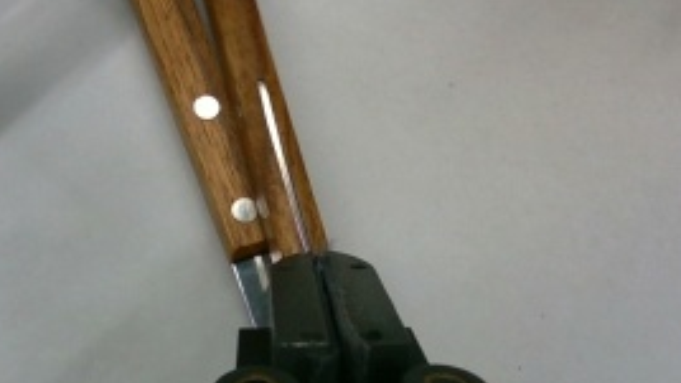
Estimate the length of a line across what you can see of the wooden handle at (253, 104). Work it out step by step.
Physical size ≈ 1.1 cm
Edge pixels: (238, 109), (282, 96)
Size in the image = √((282 - 238)² + (109 - 96)²) = 46 px
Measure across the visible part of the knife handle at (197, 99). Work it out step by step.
Physical size ≈ 1.3 cm
Edge pixels: (173, 109), (223, 90)
Size in the image = √((223 - 173)² + (109 - 90)²) = 53 px
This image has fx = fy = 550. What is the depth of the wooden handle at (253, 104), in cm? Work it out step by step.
Distance = focal length · physical size / size in the image = 550 · 1.1 / 46 = 13.2 cm
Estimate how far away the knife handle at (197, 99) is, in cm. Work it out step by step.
Distance = focal length · physical size / size in the image = 550 · 1.3 / 53 = 13.5 cm
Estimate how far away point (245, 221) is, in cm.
12.1
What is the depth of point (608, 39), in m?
0.158
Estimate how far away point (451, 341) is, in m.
0.129
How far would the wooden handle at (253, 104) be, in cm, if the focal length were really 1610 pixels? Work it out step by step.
Distance = focal length · physical size / size in the image = 1610 · 1.1 / 46 = 38.5 cm
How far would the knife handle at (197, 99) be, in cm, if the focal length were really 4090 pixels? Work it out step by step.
Distance = focal length · physical size / size in the image = 4090 · 1.3 / 53 = 100.3 cm
